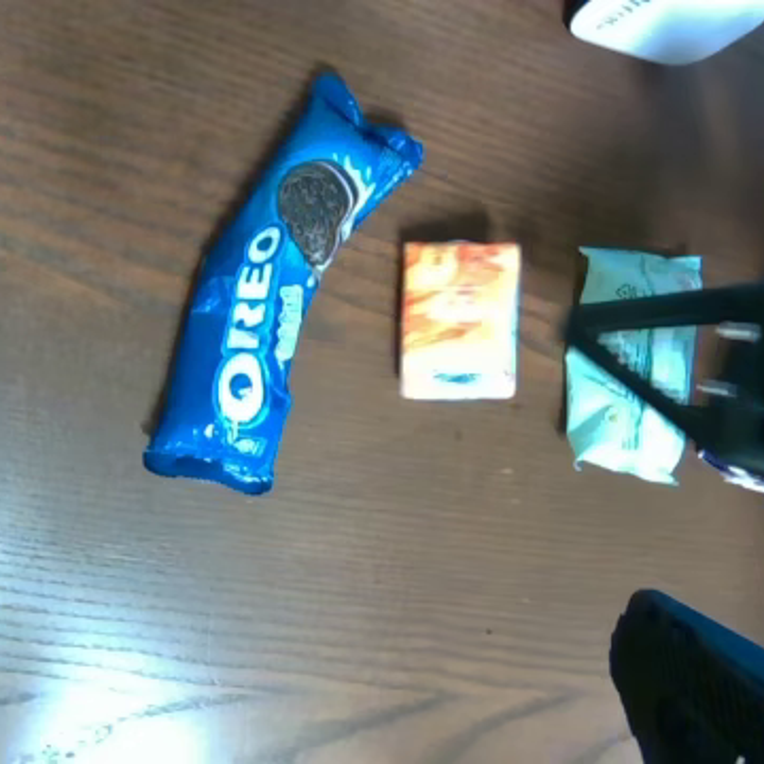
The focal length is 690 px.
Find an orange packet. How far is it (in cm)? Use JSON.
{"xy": [459, 304], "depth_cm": 33.1}
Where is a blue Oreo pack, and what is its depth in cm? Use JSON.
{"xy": [346, 160], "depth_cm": 30.2}
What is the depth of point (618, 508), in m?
0.40
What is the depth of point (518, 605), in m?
0.39
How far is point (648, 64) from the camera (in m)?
0.38
